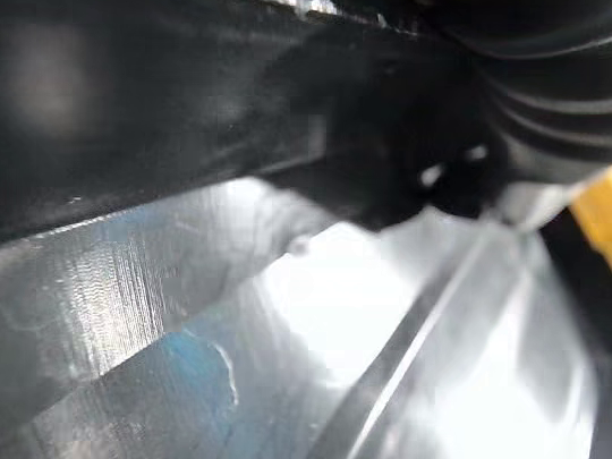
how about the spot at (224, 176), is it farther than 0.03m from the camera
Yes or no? Yes
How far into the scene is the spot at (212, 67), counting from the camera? 0.048m
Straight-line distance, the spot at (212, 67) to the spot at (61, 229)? 0.039m
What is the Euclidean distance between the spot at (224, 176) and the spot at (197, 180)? 0.007m
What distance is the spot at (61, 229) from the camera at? 0.060m
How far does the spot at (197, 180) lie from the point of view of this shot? 0.070m
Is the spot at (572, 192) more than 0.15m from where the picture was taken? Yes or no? No
